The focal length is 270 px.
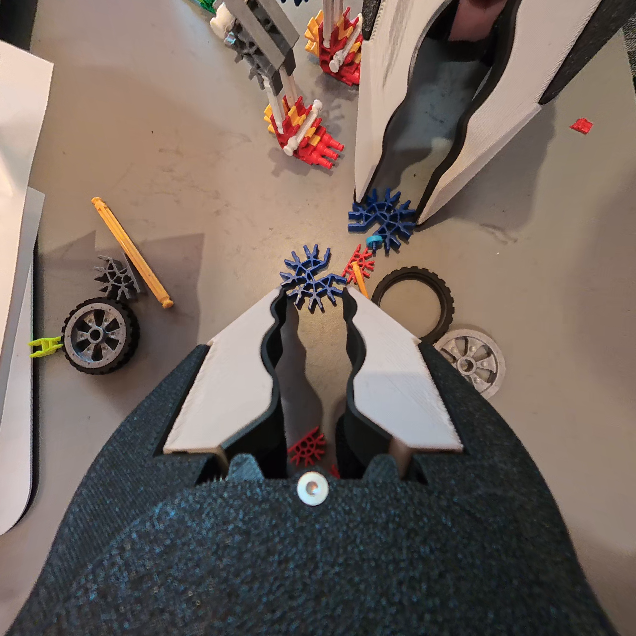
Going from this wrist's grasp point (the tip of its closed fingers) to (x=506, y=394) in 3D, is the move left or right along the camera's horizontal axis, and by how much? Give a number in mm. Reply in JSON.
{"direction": "right", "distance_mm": 101}

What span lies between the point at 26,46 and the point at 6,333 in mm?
260

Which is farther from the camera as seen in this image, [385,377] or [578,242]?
[578,242]

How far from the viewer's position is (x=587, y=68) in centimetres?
15.9

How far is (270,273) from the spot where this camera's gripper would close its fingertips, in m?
0.032

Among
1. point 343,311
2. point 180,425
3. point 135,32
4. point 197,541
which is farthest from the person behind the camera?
point 135,32

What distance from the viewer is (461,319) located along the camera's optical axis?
0.149 m

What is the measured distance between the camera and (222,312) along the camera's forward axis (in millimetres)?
159

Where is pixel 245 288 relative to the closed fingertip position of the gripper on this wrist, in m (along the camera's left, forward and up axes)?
(0.043, 0.008, 0.002)

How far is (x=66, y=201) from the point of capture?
0.175 metres

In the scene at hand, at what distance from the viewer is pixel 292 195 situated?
0.164m

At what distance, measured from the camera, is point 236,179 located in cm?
16.8

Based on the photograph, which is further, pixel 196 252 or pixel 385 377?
pixel 196 252

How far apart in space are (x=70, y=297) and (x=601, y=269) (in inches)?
12.32

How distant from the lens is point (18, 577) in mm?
150

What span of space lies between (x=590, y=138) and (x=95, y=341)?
1.020ft

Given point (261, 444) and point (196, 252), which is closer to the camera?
point (261, 444)

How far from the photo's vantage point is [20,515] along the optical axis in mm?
151

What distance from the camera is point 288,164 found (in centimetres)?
16.7

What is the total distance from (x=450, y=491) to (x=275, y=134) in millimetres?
198

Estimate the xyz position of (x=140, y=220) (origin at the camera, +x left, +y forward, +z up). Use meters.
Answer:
(0.113, 0.170, 0.062)

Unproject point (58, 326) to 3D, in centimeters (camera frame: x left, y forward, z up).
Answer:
(16.2, 16.6, -0.5)

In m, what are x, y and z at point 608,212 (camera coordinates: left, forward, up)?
(-0.163, 0.150, 0.059)

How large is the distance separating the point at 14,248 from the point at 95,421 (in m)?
0.123

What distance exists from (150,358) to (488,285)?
0.201 m

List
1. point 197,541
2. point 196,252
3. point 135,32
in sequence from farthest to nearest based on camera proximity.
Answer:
point 135,32, point 196,252, point 197,541

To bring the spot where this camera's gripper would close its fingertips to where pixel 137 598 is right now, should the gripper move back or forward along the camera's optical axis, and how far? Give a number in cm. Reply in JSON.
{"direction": "back", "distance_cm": 11.3}
